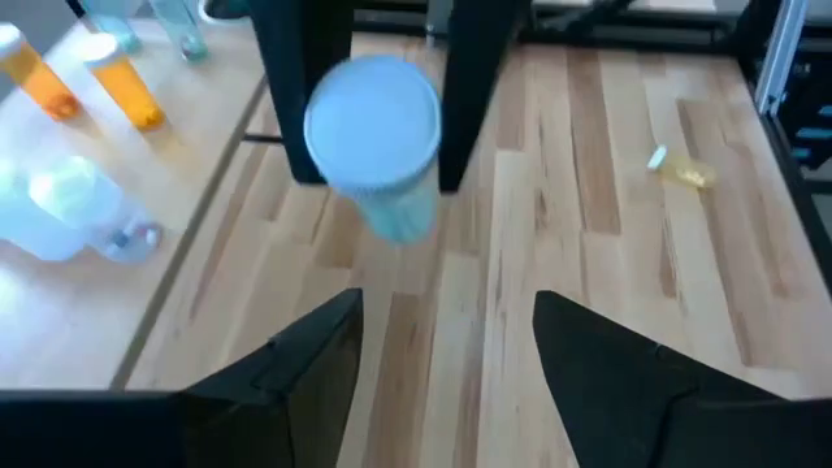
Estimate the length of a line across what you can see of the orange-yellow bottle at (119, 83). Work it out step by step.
Physical size ≈ 2.3 cm
Edges: (107, 92), (136, 72)
Size in pixels = sqrt((136 - 107)^2 + (92 - 72)^2) = 35 px
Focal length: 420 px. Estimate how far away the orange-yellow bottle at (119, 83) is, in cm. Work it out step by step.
Depth = focal length * physical size / size in pixels = 420 * 2.3 / 35 = 27.6 cm
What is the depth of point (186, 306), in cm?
39.6
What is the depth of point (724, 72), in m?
0.552
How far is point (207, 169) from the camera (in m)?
0.289
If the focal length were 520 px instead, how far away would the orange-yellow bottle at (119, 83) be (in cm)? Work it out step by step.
Depth = focal length * physical size / size in pixels = 520 * 2.3 / 35 = 34.2 cm
